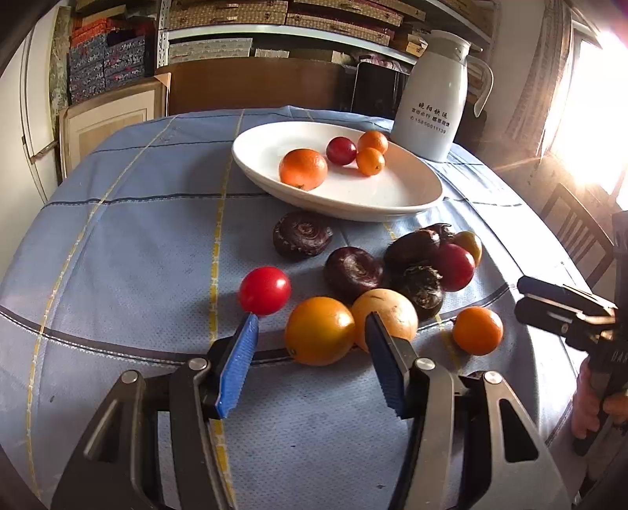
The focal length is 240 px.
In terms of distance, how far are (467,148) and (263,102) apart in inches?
50.46

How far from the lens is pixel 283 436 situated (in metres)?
0.098

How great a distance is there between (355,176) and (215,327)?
23.8cm

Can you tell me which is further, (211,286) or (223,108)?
(223,108)

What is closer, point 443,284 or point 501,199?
point 443,284

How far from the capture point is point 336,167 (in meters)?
0.291

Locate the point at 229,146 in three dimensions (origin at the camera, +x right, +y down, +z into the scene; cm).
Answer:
(-12.1, -16.7, 31.9)

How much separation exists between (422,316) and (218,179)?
0.243 meters

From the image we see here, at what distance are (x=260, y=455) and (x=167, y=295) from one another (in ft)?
0.381

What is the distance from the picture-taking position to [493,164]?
116.4 centimetres

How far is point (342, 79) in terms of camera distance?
93.2 centimetres

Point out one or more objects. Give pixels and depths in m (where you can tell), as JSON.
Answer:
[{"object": "small orange", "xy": [477, 330], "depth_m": 0.129}, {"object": "wooden chair", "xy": [577, 232]}, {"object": "red tomato", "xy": [264, 290], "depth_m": 0.131}, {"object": "tan fruit", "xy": [387, 316]}, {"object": "white thermos jug", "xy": [436, 102], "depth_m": 0.348}, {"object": "white oval plate", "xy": [412, 196], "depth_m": 0.267}]

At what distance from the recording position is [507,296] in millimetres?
184

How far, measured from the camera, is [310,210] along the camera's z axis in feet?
0.652

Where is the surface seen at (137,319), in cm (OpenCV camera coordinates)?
(-11.4, 4.0, 12.5)

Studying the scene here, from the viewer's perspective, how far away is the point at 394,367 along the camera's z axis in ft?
0.244

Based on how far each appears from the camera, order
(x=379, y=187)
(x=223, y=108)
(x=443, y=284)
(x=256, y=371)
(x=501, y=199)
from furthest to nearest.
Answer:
(x=223, y=108) → (x=501, y=199) → (x=379, y=187) → (x=443, y=284) → (x=256, y=371)

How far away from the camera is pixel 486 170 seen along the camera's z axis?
463 mm
